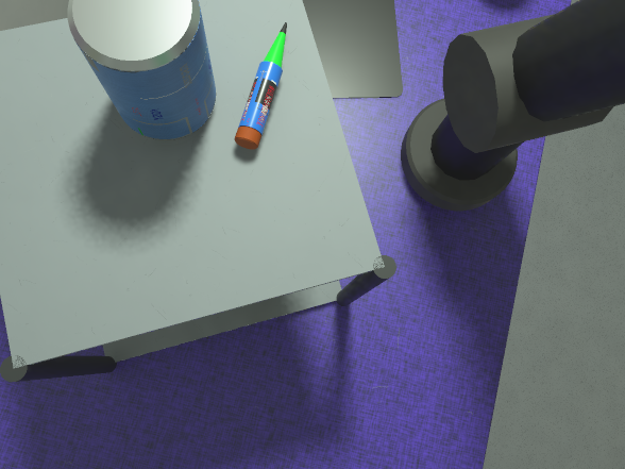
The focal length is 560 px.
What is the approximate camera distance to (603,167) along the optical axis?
1.540 metres

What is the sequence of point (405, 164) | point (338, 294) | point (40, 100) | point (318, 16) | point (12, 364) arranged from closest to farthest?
point (12, 364) → point (40, 100) → point (338, 294) → point (405, 164) → point (318, 16)

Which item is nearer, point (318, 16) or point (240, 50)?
point (240, 50)

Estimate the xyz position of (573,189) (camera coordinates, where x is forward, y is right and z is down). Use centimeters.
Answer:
(151.9, 71.3, -12.2)

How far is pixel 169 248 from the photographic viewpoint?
39.8 cm

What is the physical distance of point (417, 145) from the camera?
641 millimetres

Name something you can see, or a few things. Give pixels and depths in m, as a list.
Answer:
- marker (262,95): 0.410 m
- can (147,54): 0.310 m

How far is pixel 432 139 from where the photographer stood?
2.105 feet

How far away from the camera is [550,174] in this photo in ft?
4.995

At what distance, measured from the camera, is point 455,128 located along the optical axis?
20.59 inches

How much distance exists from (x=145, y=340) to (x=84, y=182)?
0.806ft

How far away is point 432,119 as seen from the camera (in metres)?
0.649

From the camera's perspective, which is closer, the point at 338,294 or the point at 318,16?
the point at 338,294

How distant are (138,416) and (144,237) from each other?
0.903 feet

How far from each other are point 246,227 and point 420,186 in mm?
296

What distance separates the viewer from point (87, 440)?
0.578 m

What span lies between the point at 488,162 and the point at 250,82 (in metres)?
0.277

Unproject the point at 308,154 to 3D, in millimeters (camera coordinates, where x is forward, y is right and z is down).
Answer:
(422, -3, -60)
